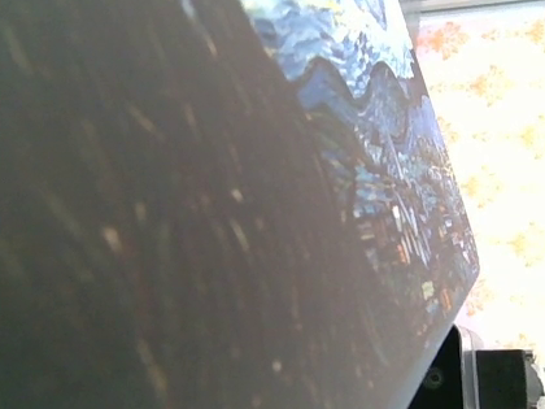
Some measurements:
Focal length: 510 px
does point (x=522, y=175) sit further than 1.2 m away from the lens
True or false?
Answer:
false
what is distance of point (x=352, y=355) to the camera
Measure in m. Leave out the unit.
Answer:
0.07
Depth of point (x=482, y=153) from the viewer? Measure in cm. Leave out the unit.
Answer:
71
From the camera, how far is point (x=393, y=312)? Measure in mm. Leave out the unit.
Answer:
79
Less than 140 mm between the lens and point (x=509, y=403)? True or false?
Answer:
false
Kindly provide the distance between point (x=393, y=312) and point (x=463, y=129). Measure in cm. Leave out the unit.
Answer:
70
